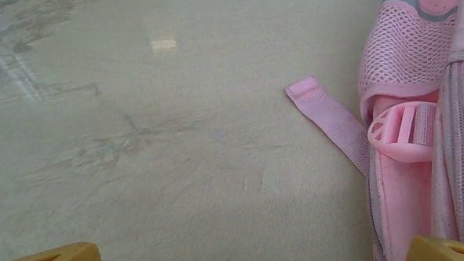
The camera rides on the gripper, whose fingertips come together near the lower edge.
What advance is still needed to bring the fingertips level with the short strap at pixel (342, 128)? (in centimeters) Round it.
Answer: around 12 centimetres
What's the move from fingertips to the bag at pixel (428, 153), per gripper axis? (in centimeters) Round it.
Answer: right by 8 centimetres, up by 0 centimetres and forward by 6 centimetres
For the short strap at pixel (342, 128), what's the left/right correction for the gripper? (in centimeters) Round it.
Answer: right by 6 centimetres
